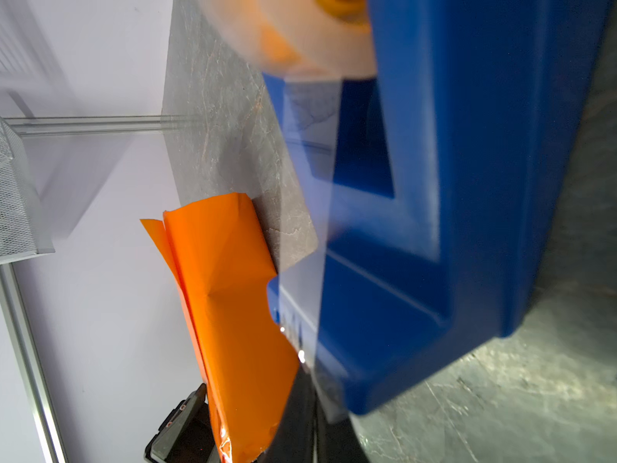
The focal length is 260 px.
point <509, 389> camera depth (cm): 9.4
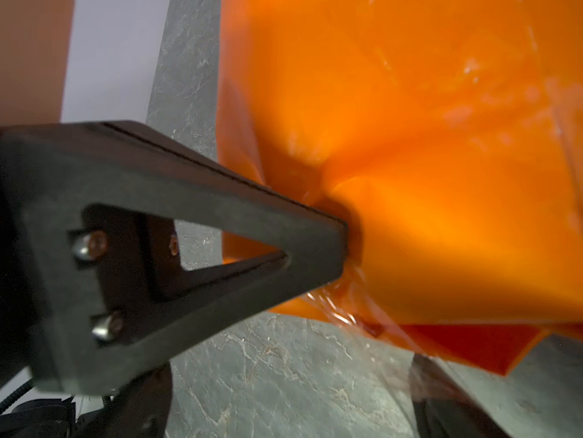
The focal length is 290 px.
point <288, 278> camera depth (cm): 8.0
